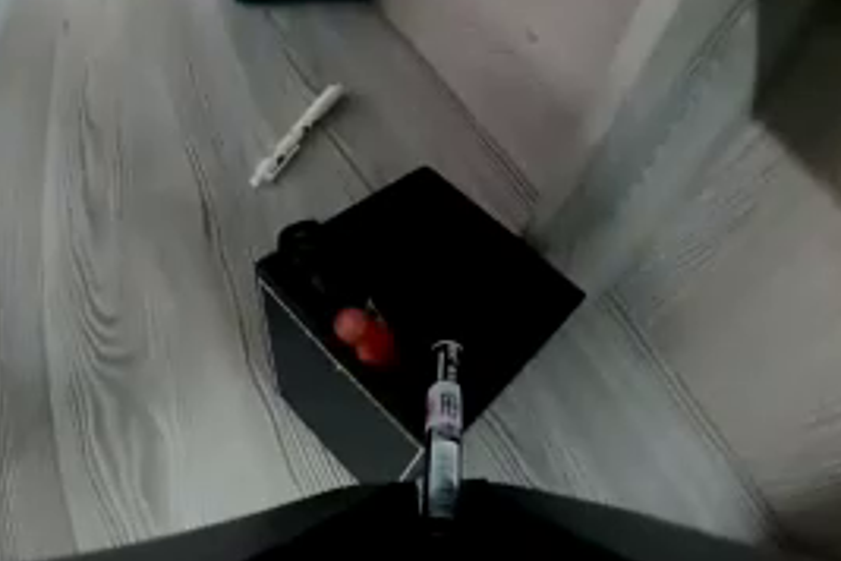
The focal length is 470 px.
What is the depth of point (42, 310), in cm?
23.5
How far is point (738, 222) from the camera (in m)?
0.25
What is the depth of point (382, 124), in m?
0.41
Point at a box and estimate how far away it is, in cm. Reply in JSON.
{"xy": [414, 256], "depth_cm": 17.4}
